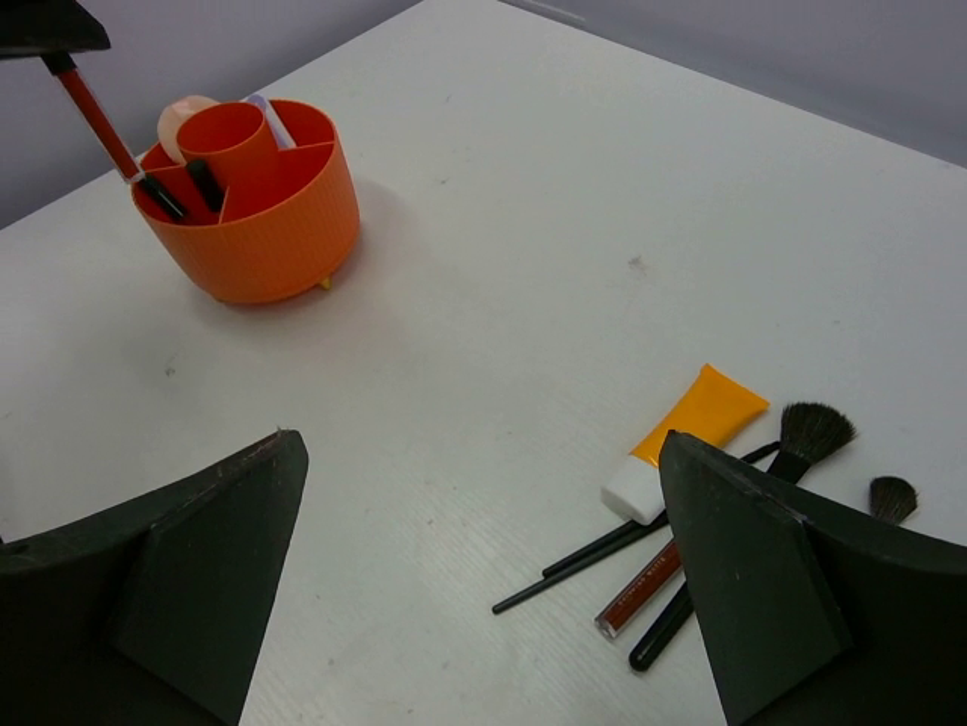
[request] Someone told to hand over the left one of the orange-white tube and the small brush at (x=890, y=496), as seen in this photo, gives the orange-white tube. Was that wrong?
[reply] No
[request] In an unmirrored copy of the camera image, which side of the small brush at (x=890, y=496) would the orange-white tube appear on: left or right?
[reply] Left
